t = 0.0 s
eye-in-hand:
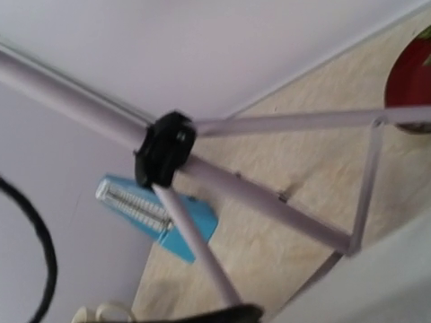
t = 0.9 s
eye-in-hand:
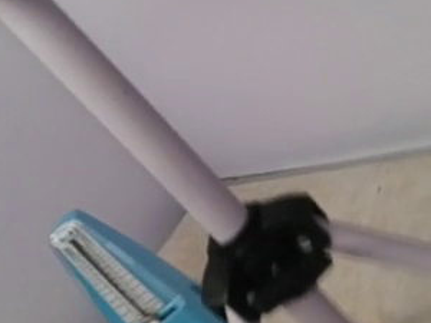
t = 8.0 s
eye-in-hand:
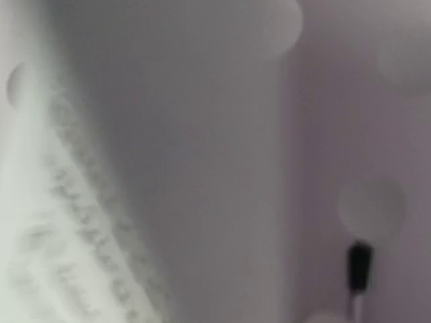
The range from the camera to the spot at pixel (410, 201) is 183 millimetres.
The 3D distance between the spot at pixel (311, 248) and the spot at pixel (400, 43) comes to 66 millimetres.
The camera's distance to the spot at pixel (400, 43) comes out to 182 millimetres.
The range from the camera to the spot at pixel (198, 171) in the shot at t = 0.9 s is 289 millimetres.
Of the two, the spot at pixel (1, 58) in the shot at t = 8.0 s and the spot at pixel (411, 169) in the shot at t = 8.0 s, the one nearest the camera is the spot at pixel (411, 169) in the shot at t = 8.0 s.
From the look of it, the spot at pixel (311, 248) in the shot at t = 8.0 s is 202 millimetres from the camera.
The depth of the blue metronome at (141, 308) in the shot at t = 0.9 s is 723 millimetres.
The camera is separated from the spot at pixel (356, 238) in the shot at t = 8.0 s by 194 millimetres.
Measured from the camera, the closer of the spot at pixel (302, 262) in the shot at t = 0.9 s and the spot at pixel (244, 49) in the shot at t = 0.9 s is the spot at pixel (302, 262) in the shot at t = 0.9 s.
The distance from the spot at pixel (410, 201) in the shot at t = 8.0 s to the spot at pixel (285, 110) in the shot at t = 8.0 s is 47 millimetres.
